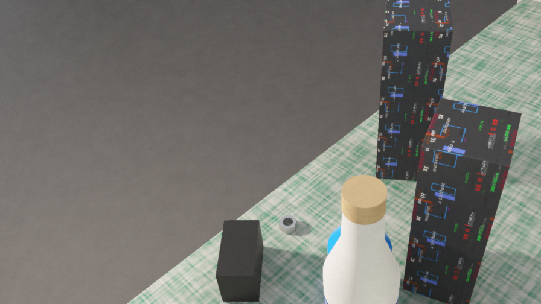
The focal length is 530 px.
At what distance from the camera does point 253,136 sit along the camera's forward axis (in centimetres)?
209.5

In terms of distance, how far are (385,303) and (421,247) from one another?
0.116 m

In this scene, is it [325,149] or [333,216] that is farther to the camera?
[325,149]

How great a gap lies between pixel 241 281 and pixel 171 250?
4.057 feet

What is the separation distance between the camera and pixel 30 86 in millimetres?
2517

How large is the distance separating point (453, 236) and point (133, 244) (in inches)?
56.91

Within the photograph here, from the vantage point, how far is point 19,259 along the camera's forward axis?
1.755 metres

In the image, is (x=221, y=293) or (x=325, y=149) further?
(x=325, y=149)

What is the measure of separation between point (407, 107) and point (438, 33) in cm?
9.6

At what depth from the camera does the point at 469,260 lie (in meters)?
0.479

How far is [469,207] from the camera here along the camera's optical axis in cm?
43.6

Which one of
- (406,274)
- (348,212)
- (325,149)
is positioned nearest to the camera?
(348,212)

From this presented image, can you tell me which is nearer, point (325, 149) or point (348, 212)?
point (348, 212)

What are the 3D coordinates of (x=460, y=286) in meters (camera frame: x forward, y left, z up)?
(0.509, -0.183, -0.130)

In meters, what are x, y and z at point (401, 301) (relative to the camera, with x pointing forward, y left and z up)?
(0.544, -0.134, -0.154)

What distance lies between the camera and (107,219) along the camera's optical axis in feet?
6.060

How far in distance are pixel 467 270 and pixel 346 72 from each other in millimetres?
1926

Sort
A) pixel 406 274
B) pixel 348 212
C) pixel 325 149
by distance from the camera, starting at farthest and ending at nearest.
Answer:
pixel 325 149
pixel 406 274
pixel 348 212

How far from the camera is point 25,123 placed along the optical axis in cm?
230.6

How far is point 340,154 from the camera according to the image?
2.337ft

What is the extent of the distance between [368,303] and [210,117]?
1864 mm

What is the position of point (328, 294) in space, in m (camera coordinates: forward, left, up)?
(0.411, -0.045, -0.110)

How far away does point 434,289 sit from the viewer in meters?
0.530
